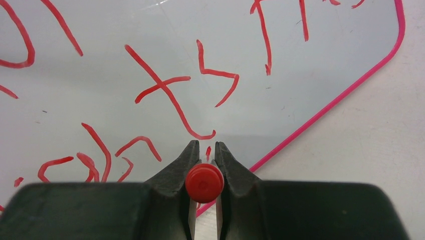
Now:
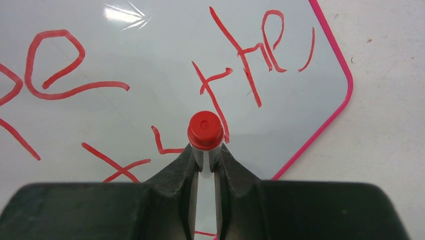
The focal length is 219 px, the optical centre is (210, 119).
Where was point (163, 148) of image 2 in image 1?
[205, 67]
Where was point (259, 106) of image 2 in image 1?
[306, 39]
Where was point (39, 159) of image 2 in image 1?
[81, 55]
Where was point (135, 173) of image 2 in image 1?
[173, 89]
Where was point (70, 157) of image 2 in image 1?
[112, 59]
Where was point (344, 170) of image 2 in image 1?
[379, 124]
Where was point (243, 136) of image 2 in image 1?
[285, 69]
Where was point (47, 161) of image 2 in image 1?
[89, 59]
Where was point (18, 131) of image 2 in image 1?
[64, 18]
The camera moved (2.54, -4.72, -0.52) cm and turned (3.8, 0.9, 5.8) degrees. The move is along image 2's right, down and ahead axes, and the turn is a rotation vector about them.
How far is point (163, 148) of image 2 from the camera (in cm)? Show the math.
In image 1: (205, 67)
Lens distortion: small
Corrected for the turn = (205, 67) rotated by (-3.8, -0.9, -5.8) degrees = (197, 83)
Parallax in y = 83 − 148 = -65 px
Pixels from centre = 83 − 119 = -36 px
Depth = (focal length × move down − pixels from centre × move ahead) ÷ parallax = (219 × (-4.72) − (-36) × (-0.52)) ÷ (-65) = (-1033.68 − 18.72) ÷ (-65) = -1052.4 ÷ (-65) = 16.2 cm
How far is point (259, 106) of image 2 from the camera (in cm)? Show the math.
In image 1: (306, 39)
Lens distortion: small
Corrected for the turn = (306, 39) rotated by (-3.8, -0.9, -5.8) degrees = (292, 47)
Parallax in y = 47 − 106 = -59 px
Pixels from centre = 47 − 119 = -72 px
Depth = (focal length × move down − pixels from centre × move ahead) ÷ parallax = (219 × (-4.72) − (-72) × (-0.52)) ÷ (-59) = (-1033.68 − 37.44) ÷ (-59) = -1071.12 ÷ (-59) = 18.2 cm
